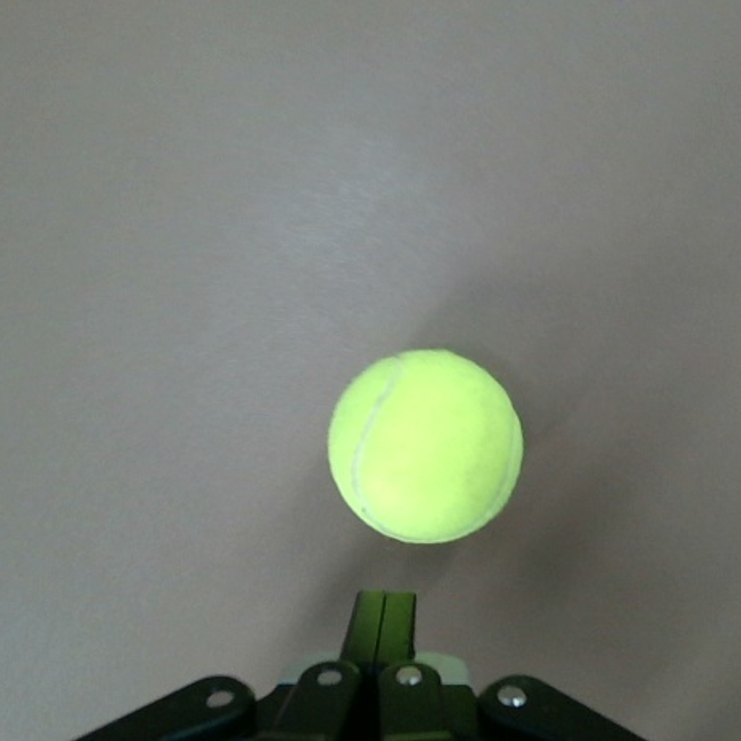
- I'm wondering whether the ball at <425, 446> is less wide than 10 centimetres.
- yes
